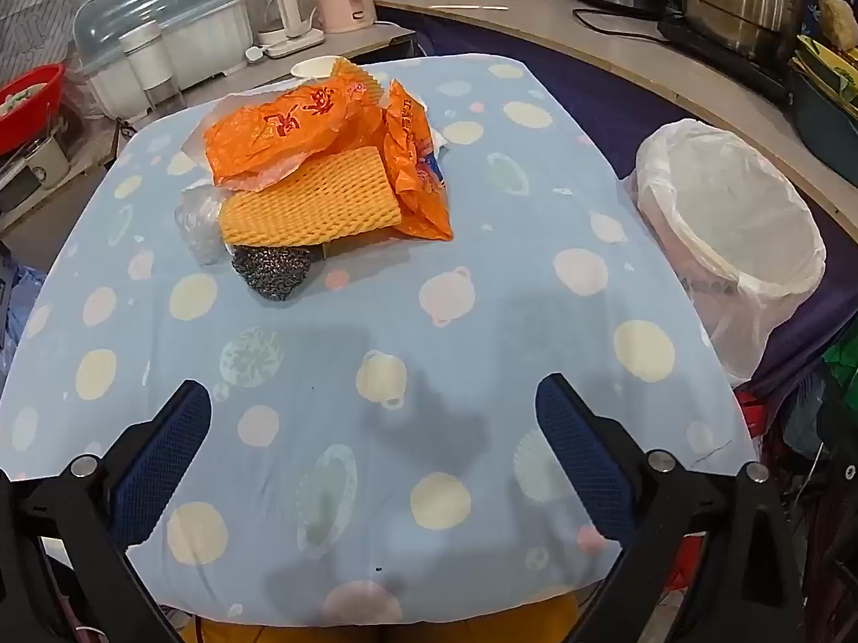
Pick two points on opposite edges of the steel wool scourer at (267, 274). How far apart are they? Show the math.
Actual size ≈ 5.2 cm
Endpoints: (238, 274), (307, 274)
Size in pixels = 307 - 238 = 69 px
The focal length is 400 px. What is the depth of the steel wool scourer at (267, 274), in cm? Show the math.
Depth = focal length * actual size / size in pixels = 400 * 5.2 / 69 = 30.1 cm
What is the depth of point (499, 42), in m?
0.691
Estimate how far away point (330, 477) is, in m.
0.214
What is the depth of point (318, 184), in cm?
30.0
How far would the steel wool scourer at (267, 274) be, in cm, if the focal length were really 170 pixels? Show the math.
Depth = focal length * actual size / size in pixels = 170 * 5.2 / 69 = 12.8 cm
